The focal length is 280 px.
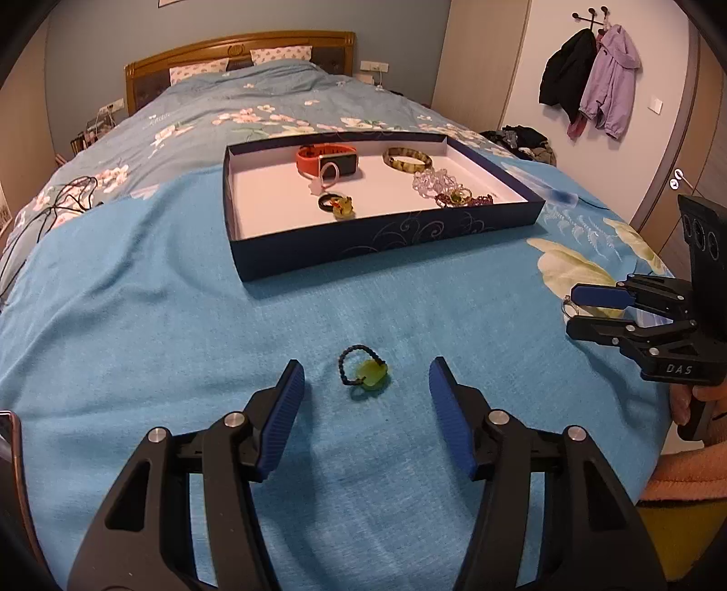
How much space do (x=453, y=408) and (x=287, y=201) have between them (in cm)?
21.2

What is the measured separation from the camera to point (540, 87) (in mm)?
1125

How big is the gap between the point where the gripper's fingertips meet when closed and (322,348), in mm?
26

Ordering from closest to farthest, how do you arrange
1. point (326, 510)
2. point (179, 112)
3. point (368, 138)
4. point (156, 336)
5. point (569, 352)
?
point (326, 510) < point (156, 336) < point (569, 352) < point (368, 138) < point (179, 112)

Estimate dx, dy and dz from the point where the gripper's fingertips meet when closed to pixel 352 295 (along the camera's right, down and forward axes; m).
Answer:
(-0.008, -0.033, 0.038)

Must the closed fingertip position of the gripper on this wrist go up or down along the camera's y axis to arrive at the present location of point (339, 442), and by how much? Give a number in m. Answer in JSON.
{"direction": "down", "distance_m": 0.031}

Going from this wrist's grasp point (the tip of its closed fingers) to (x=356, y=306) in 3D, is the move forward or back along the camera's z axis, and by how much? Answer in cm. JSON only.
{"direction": "forward", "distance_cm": 3.2}

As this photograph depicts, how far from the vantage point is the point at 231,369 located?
12.5cm

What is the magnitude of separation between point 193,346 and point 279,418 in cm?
8.1

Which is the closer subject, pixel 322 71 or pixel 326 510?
pixel 326 510

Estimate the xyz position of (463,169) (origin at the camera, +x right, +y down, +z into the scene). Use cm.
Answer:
(13.0, -16.5, 33.5)

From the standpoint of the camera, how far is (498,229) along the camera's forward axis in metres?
0.242

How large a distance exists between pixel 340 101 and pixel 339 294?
3.794ft

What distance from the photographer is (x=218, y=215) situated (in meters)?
0.208

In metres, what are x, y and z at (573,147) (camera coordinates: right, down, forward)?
(1.248, -0.875, 1.172)

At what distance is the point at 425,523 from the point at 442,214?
19.1 centimetres

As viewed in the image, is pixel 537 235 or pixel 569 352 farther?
pixel 537 235

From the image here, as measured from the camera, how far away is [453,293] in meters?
0.180

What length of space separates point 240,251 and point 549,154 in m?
1.861

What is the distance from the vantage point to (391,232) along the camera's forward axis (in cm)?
18.7

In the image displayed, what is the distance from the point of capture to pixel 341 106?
92.5 cm

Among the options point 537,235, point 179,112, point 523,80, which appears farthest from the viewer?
point 523,80

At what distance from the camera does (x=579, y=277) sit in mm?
215

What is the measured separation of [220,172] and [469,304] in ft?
0.943

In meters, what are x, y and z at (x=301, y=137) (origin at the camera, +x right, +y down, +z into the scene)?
(-0.074, -0.177, 0.279)

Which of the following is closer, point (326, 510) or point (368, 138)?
point (326, 510)

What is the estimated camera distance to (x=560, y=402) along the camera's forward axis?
13.0cm
